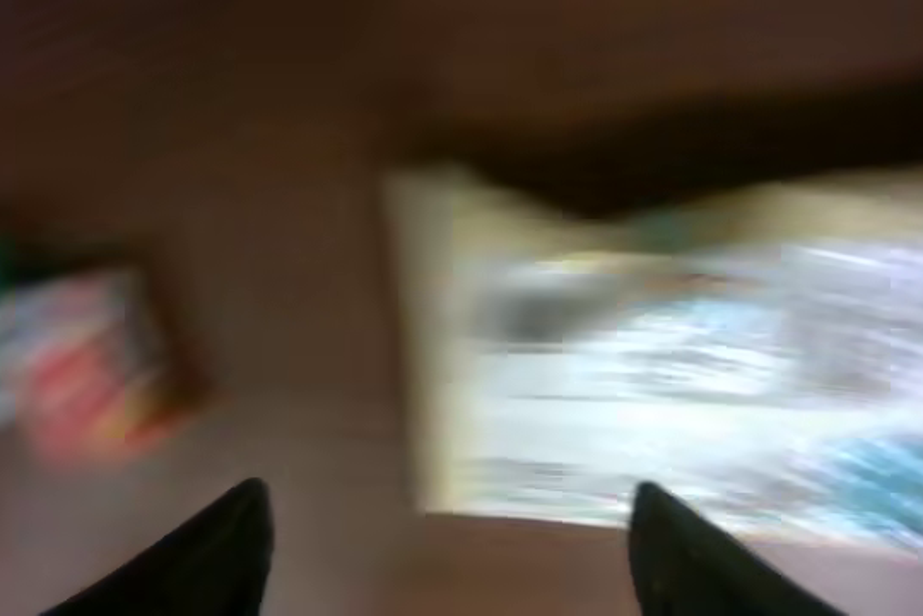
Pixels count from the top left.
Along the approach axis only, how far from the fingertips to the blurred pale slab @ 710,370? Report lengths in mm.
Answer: 97
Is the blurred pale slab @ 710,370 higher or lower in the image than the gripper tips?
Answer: higher
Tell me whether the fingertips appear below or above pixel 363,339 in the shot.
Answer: below
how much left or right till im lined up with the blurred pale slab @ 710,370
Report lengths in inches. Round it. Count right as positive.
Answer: 4
